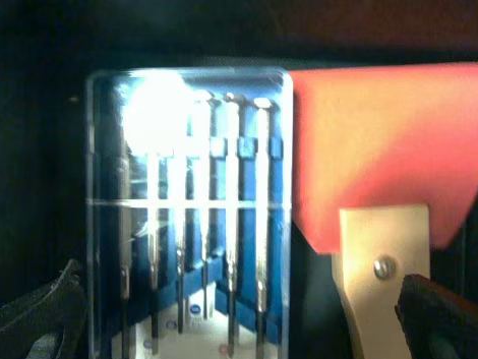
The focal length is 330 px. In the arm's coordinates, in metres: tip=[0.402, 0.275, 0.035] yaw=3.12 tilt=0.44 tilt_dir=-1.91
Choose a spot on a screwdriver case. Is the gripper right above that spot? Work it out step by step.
Screwdriver case: pixel (162, 111)
Going straight down, the gripper lands at: (223, 264)
Offset right in the image ≈ -0.025 m
Offset up in the image ≈ 0.062 m
Image right, in the arm's axes = (cos(yaw), sin(yaw)) = (cos(3.12), sin(3.12)) = (-1.000, 0.022)
Image up, in the arm's axes = (-sin(yaw), cos(yaw)) = (-0.022, -1.000)
Move = offset right · image right + offset up · image up = -0.025 · (-1.000, 0.022) + 0.062 · (-0.022, -1.000) = (0.024, -0.063) m
New position = tip + move = (0.402, 0.275) + (0.024, -0.063) = (0.426, 0.212) m
Length of the move = √(0.024² + (-0.063)²) = 0.067 m
Lined up (within 0.02 m)? 0.067 ≥ 0.02, so no
